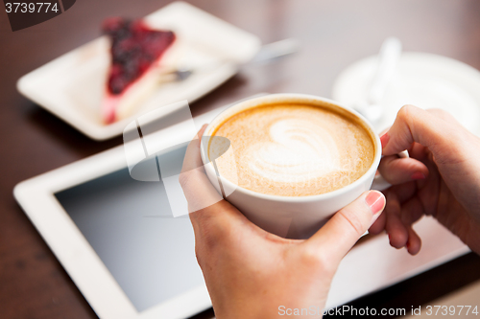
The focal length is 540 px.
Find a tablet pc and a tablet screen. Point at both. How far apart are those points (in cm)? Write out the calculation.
Tablet pc: pixel (160, 243), depth ≈ 32.0 cm
Tablet screen: pixel (136, 236), depth ≈ 31.8 cm
Difference in the image plane ≈ 1.5 cm
Depth difference = 32.0 - 31.8 = 0.2 cm
Total distance = √(difference in the image plane² + depth difference²) = √(1.5² + 0.2²) = 1.5 cm
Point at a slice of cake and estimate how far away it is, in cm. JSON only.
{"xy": [132, 64], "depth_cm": 46.4}
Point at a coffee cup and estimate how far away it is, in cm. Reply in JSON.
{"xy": [298, 148], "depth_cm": 28.6}
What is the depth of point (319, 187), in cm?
26.1
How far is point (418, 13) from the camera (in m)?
0.55
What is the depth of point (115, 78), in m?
0.45
